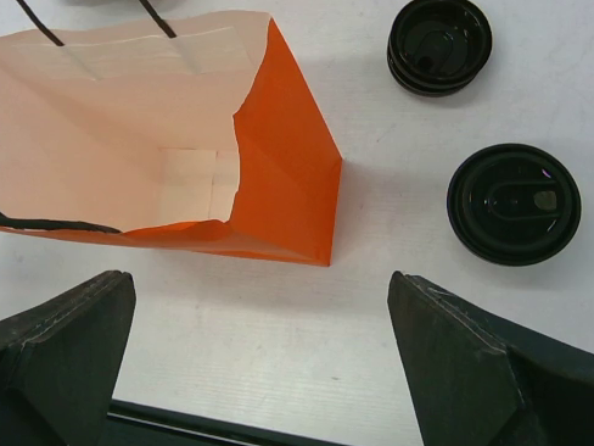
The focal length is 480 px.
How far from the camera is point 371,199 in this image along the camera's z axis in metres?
0.474

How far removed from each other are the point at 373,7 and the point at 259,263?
0.965 ft

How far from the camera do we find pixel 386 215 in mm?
468

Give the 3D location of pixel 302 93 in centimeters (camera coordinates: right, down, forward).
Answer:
(0.3, -8.2, 30.1)

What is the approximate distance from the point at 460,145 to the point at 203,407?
35.9 centimetres

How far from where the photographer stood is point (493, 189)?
34.6 centimetres

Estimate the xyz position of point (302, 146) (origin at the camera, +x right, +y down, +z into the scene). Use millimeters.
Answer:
(3, -52, 324)

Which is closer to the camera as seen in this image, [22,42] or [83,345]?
[83,345]

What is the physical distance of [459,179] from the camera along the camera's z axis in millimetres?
358

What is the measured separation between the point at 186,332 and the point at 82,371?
16.04 inches

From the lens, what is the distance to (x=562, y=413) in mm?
67

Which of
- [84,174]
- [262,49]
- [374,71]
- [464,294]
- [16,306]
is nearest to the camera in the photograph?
[262,49]

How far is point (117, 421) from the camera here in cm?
50.4

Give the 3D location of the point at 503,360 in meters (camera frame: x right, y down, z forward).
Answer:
(0.034, 0.023, 0.082)

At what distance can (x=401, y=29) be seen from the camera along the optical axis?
1.435ft

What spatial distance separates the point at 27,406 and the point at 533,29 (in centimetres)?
51.3

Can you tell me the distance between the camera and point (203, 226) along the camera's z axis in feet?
0.722

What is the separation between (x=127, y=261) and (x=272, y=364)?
0.654 feet

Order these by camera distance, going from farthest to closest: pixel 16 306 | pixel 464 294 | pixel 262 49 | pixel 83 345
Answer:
pixel 16 306 → pixel 464 294 → pixel 262 49 → pixel 83 345

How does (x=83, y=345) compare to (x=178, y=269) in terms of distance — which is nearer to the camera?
(x=83, y=345)

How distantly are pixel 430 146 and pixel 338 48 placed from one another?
14.5 cm

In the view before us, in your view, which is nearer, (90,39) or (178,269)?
(90,39)

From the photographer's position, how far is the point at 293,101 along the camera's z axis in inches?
11.36
